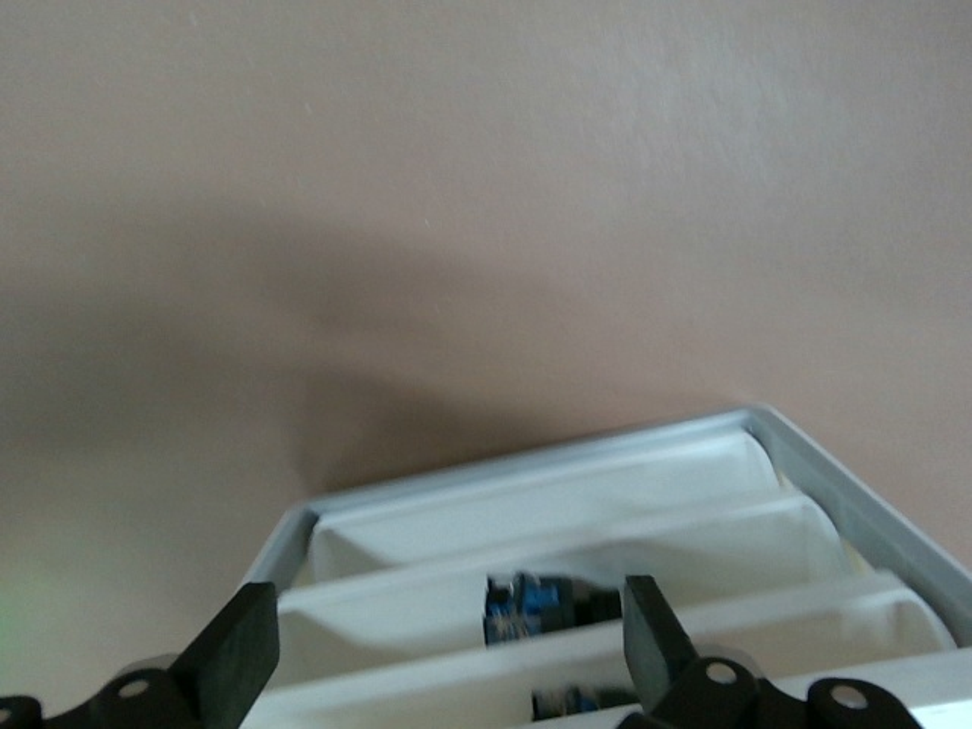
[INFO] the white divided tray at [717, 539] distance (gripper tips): 0.14 metres
